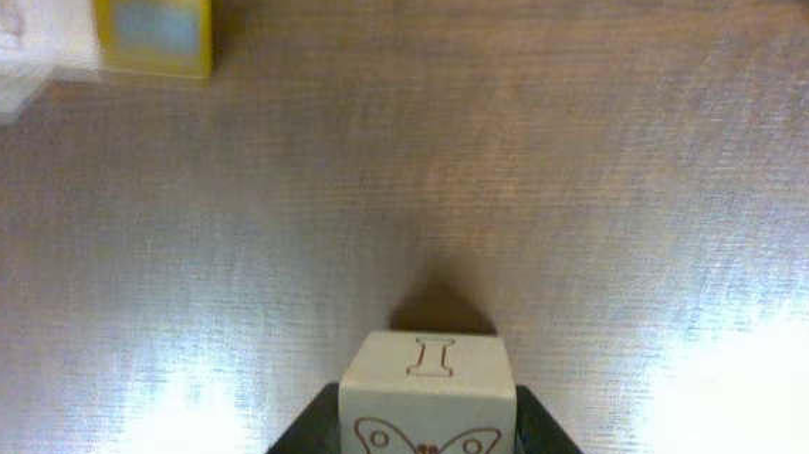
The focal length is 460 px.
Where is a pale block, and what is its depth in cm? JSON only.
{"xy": [429, 385], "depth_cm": 7.8}
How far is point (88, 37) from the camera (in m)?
0.073
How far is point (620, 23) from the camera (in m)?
0.088
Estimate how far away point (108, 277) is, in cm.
12.2
